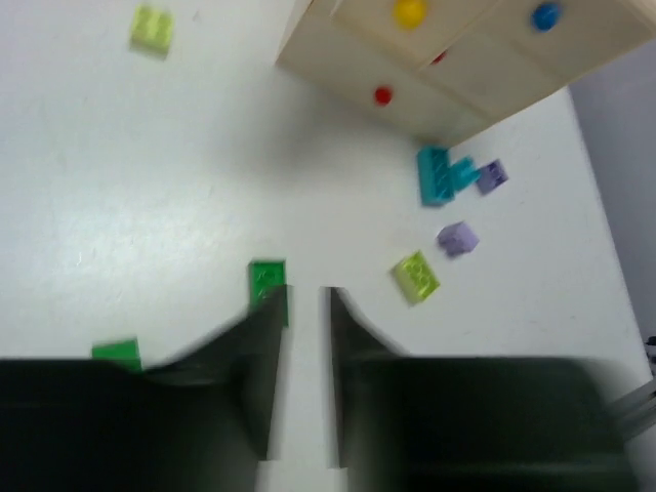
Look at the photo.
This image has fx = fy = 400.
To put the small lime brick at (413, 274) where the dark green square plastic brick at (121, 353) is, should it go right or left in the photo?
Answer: left
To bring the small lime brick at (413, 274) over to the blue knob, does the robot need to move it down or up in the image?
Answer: up
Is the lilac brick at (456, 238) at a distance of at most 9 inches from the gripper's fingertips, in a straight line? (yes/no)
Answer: no
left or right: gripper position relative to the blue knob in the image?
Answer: left
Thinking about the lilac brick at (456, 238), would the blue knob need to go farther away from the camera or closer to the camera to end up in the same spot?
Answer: farther
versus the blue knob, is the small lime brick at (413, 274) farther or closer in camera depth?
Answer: farther
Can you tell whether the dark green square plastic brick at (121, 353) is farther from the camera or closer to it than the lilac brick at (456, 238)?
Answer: closer
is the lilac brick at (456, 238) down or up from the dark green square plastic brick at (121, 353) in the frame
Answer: up
